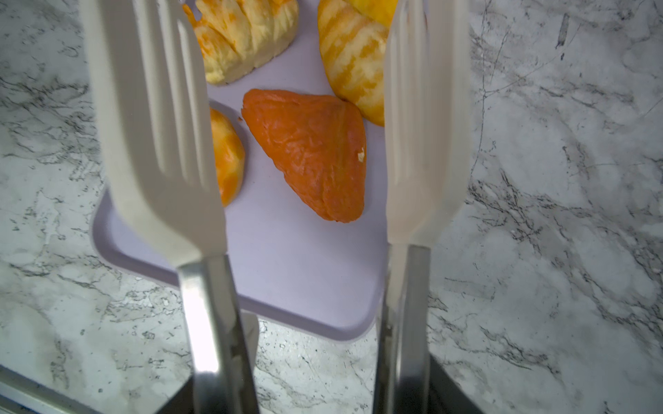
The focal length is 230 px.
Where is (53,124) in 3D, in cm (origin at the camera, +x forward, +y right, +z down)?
(21.7, -25.2, -6.5)

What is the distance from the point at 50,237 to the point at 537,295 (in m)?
0.486

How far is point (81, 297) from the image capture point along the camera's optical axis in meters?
0.209

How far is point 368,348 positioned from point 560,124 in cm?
32.0

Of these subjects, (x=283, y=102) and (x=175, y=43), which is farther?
(x=283, y=102)

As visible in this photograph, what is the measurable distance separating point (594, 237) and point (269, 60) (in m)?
0.401

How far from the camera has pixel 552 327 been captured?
9.80 inches

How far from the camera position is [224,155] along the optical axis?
20.3 cm

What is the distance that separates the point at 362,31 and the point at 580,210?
30.4cm

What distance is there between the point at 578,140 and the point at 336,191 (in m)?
0.299

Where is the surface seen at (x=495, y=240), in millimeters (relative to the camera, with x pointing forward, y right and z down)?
(250, 188, 42)

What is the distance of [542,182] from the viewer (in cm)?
26.0

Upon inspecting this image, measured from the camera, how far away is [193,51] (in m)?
0.072

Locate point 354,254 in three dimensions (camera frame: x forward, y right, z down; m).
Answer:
(0.231, 0.032, 0.052)

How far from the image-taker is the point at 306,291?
8.83 inches

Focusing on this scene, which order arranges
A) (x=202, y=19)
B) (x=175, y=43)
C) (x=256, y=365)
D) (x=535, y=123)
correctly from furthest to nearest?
(x=535, y=123) > (x=256, y=365) > (x=202, y=19) > (x=175, y=43)

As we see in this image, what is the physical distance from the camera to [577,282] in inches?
10.06

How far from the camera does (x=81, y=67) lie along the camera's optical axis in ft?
0.730

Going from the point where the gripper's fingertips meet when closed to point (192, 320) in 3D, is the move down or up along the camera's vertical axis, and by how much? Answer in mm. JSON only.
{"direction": "up", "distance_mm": 25}

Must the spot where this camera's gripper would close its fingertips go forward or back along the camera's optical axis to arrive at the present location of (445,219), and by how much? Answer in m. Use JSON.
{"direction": "back", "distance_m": 0.035}

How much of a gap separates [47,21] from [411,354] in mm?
385

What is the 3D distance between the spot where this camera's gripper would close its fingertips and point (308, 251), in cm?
13.3

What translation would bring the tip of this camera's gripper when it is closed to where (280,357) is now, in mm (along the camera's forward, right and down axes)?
(126, -38, 92)

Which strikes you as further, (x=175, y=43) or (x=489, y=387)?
(x=489, y=387)

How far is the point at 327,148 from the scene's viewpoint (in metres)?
0.196

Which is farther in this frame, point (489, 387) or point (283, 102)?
point (489, 387)

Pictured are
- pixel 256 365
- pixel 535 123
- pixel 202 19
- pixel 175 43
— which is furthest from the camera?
pixel 535 123
